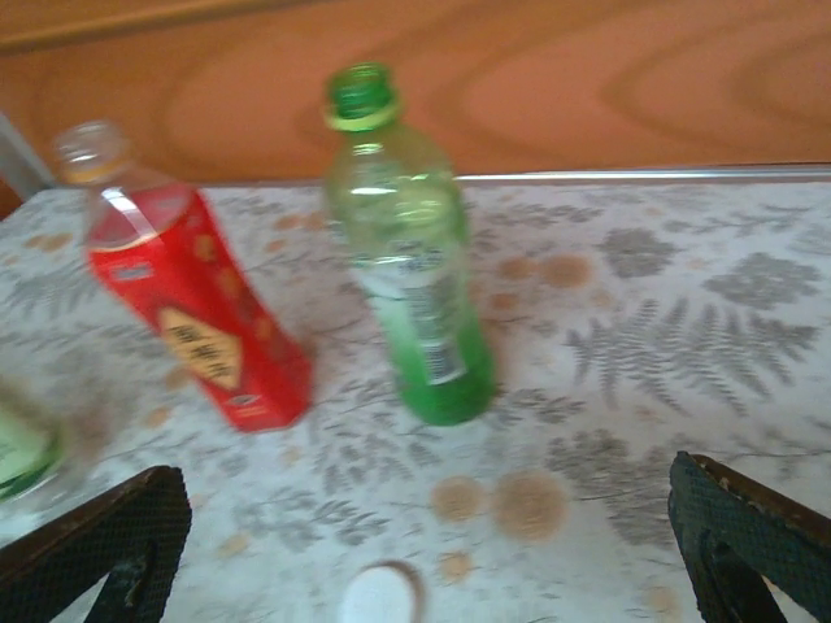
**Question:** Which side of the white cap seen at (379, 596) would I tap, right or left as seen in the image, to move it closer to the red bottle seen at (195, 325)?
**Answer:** right

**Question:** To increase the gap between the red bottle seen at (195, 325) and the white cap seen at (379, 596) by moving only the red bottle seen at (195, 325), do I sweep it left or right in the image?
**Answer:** left

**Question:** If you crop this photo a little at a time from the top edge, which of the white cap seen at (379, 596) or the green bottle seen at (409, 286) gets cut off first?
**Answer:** the green bottle

